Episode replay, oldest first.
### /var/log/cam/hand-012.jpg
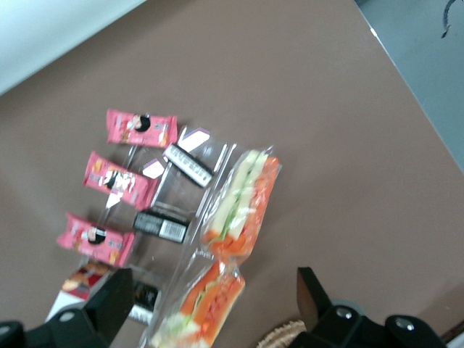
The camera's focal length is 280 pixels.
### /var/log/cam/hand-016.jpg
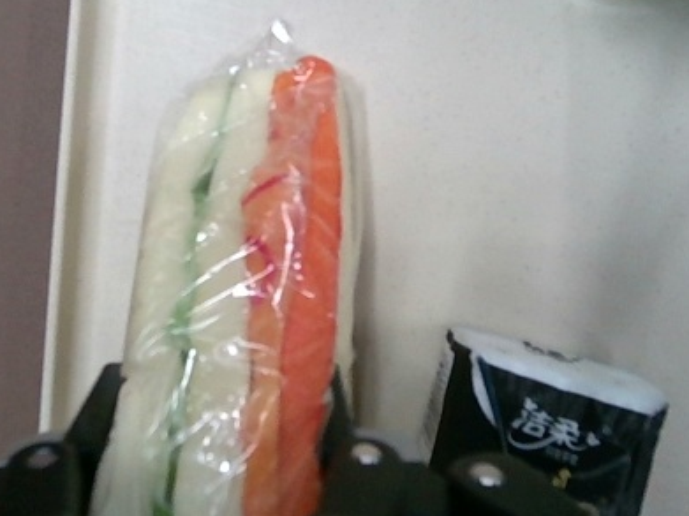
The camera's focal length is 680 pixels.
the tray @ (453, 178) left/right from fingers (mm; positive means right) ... 63
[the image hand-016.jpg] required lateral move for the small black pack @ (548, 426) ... right
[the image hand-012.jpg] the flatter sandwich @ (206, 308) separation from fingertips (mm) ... 161
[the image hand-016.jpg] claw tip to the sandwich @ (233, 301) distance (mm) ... 27
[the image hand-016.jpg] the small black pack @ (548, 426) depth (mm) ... 164
